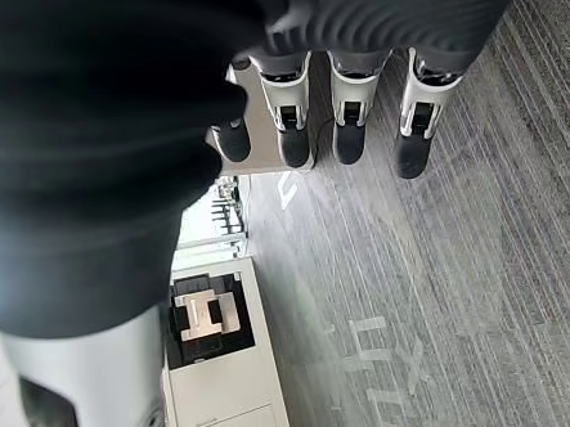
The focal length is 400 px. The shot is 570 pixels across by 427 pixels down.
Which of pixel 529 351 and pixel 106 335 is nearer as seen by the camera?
pixel 106 335

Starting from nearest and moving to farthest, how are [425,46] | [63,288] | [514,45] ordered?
1. [63,288]
2. [425,46]
3. [514,45]

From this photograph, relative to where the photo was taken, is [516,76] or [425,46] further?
[516,76]

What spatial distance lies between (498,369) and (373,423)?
0.780 meters

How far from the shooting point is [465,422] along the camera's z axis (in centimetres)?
96.2

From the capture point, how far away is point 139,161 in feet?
0.215

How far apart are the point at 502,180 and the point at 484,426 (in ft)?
1.861

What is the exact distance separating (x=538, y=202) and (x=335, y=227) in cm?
83.8

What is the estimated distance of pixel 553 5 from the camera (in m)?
0.570

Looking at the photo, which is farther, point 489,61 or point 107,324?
point 489,61

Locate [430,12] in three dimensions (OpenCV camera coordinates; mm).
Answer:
(31, -43, 84)

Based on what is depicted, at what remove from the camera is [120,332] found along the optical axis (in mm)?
105

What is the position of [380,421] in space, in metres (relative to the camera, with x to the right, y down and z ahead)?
(0.330, 0.717, 1.405)

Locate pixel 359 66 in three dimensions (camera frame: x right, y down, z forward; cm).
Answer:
(2.5, -5.0, 13.7)

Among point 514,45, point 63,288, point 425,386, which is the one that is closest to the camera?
point 63,288

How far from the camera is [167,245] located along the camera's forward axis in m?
0.095

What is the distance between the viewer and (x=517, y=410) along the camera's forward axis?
0.793 metres

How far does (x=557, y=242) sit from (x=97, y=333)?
2.382ft

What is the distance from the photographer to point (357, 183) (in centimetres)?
124.0

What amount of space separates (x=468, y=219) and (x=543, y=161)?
8.36 inches

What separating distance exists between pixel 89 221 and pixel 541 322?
32.27 inches

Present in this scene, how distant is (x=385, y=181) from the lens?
1.090 metres

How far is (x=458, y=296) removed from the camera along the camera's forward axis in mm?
894
